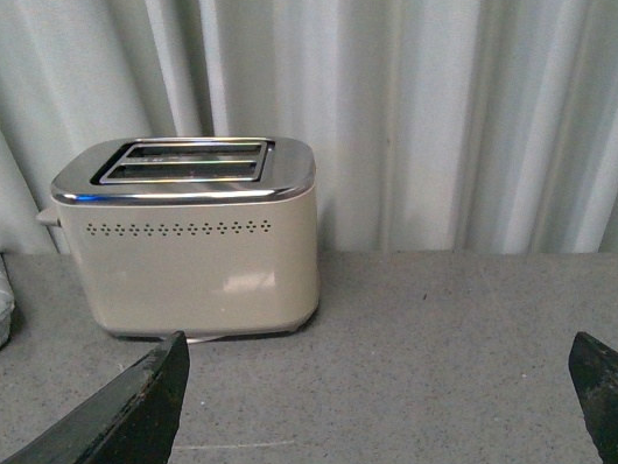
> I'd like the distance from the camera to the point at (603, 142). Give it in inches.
23.2 in
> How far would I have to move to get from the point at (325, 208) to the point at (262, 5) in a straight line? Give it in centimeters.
27.3 cm
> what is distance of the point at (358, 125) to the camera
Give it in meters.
0.608 m
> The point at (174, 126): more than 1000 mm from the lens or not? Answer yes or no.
no
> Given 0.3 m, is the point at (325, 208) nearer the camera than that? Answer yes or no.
no
